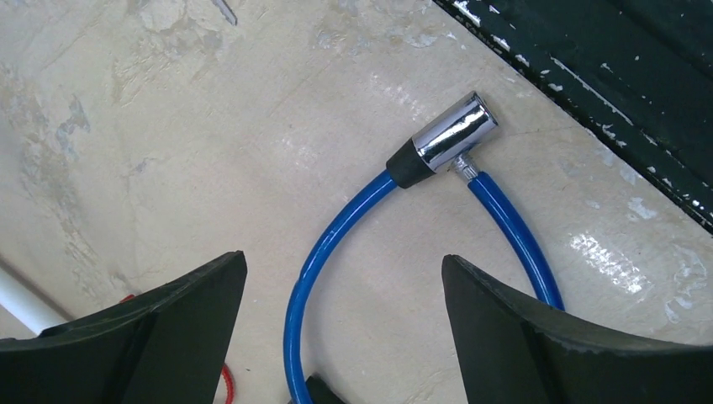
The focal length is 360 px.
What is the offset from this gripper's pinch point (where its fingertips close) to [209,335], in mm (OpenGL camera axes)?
(-40, -17, 35)

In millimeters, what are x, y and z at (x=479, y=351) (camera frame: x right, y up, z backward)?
(34, -42, -104)

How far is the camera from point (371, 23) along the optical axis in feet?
0.669

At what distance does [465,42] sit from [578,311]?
0.156m

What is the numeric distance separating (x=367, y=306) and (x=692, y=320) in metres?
0.174

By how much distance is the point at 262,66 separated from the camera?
0.237 metres

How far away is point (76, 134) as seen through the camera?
1.071 feet

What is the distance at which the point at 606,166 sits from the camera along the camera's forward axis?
0.575 feet

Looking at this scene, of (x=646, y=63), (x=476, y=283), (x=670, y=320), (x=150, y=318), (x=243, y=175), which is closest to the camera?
(x=150, y=318)

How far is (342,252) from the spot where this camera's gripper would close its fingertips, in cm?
9.6

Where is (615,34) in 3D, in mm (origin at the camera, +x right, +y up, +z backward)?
(113, 76, -160)

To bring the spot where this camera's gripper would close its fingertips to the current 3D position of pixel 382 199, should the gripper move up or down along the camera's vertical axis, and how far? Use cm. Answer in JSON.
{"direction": "up", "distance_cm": 2.8}

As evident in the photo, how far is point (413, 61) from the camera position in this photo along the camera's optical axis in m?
0.200

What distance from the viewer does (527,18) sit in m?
0.172

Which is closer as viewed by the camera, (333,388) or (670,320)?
(670,320)

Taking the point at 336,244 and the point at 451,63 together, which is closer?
the point at 451,63

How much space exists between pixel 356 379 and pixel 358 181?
146 mm

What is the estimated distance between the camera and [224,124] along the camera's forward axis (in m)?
0.259

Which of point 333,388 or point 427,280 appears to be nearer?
point 427,280

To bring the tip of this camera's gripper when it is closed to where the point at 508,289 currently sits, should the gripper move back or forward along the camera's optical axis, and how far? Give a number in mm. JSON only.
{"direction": "back", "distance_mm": 42}

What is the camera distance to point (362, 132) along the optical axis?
22.0 cm

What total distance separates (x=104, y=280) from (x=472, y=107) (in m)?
0.383

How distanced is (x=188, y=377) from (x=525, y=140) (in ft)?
0.585

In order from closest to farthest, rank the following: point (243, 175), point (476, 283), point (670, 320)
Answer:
point (476, 283), point (670, 320), point (243, 175)

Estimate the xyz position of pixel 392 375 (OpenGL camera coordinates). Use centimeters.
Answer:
(2.1, -11.8, -25.0)

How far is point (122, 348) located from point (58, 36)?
0.361 meters

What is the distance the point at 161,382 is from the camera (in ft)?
0.282
